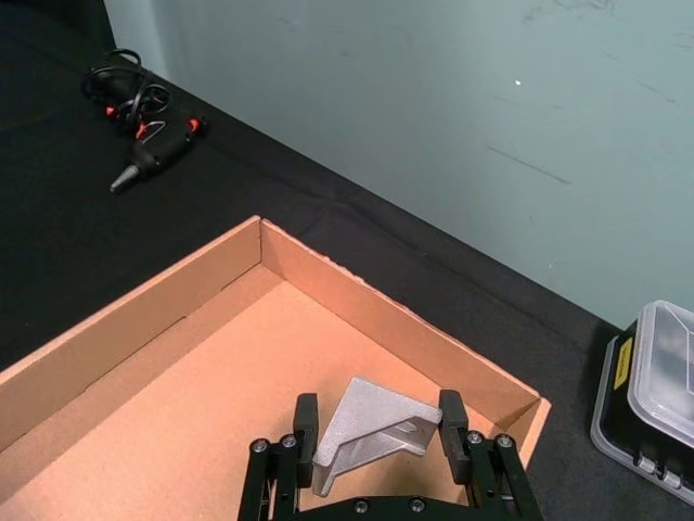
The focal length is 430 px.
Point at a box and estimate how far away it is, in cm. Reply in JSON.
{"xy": [642, 428], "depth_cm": 21.6}
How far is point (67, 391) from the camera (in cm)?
21.1
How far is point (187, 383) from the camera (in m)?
0.23
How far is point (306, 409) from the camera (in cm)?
15.0
